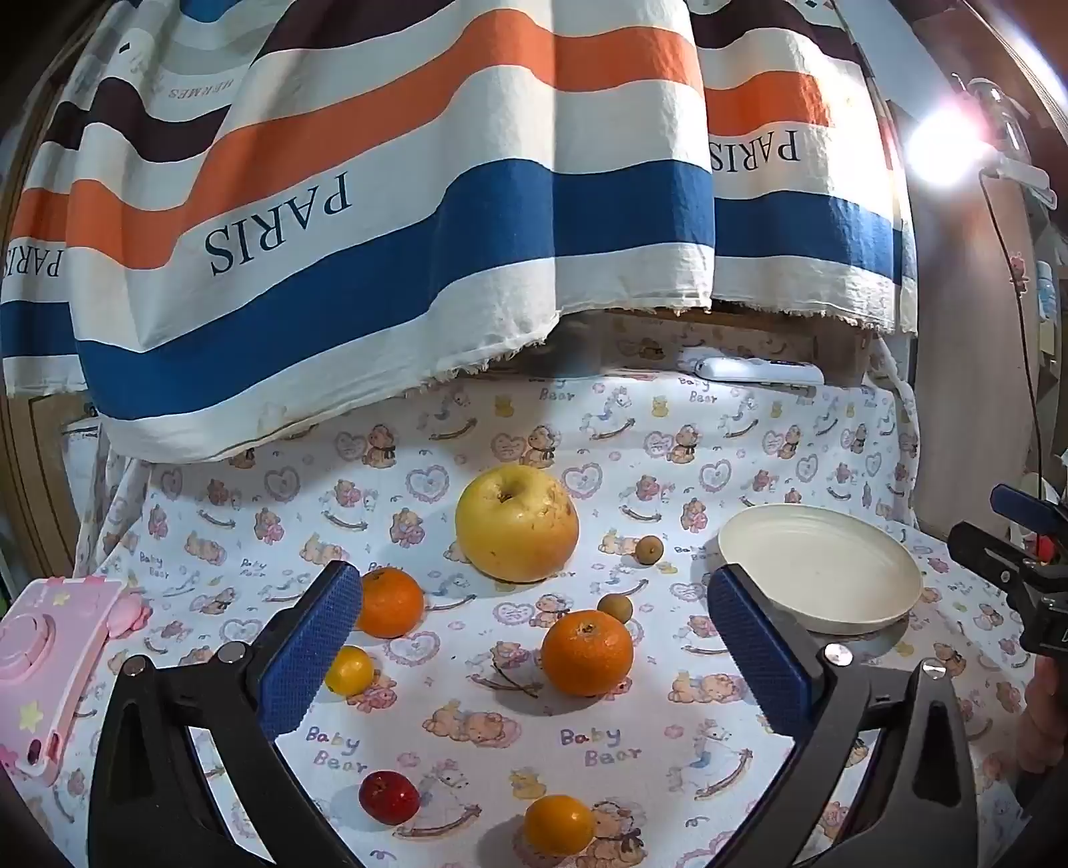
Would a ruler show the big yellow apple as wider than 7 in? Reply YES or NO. NO.
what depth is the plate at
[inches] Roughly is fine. About 10 in.
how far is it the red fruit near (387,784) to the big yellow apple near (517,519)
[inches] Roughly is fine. About 7 in.
